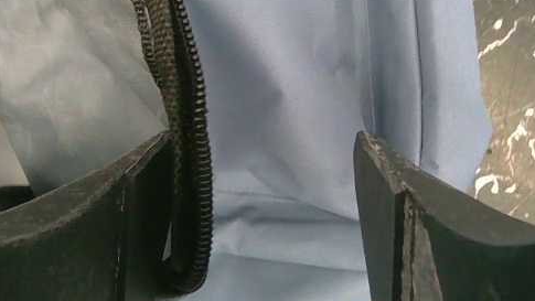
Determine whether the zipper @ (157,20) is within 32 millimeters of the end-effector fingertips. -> No
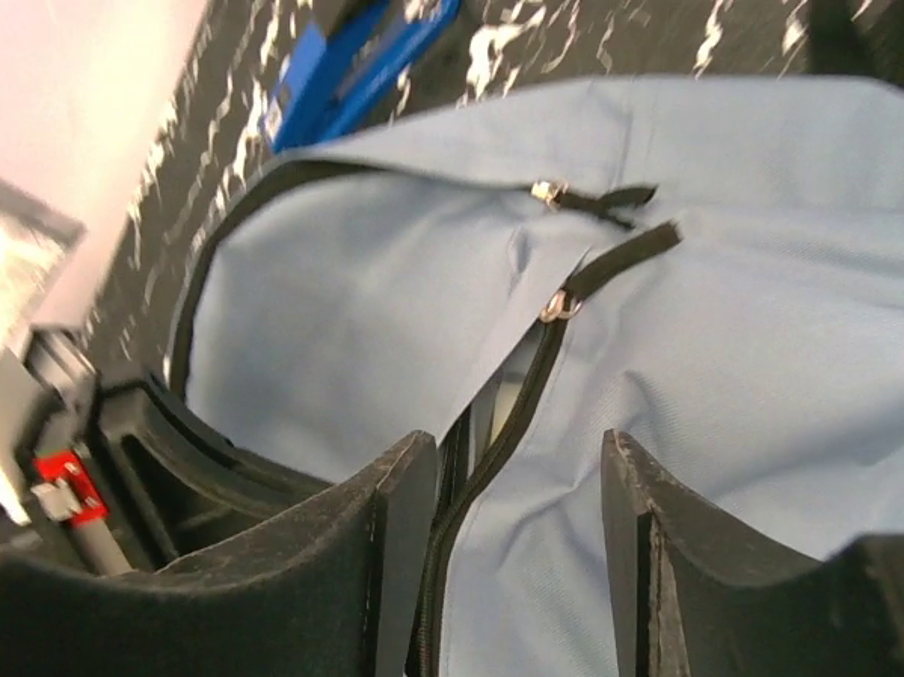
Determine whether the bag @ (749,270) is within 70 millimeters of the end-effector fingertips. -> No
